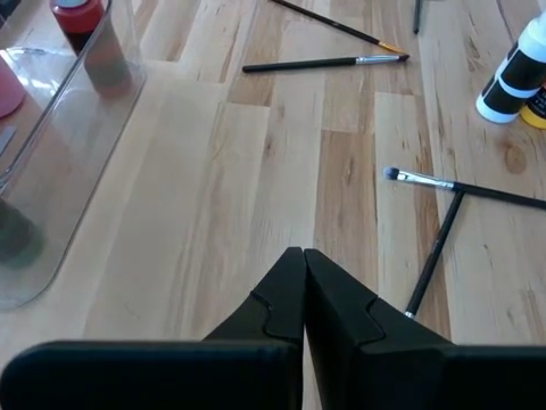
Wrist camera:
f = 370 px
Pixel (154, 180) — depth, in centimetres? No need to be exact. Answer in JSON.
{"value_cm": 28}

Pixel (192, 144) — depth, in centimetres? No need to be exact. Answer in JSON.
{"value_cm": 29}

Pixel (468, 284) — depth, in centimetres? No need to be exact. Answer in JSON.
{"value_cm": 24}

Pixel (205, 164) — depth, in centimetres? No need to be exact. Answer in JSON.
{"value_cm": 28}

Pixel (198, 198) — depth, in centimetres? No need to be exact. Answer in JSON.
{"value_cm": 27}

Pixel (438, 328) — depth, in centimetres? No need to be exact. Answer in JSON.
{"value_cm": 23}

